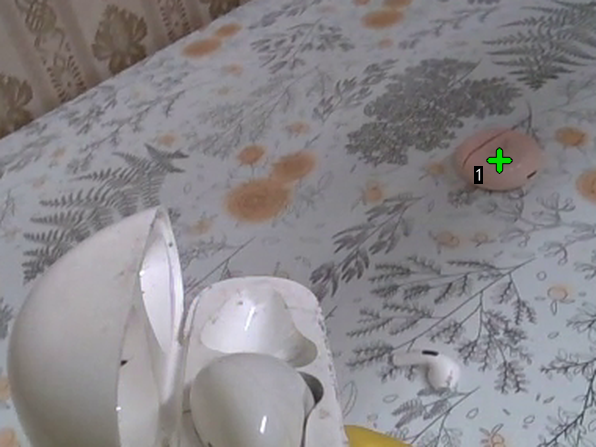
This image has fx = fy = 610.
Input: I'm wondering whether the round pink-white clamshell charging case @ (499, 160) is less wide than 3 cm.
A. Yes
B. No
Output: B.
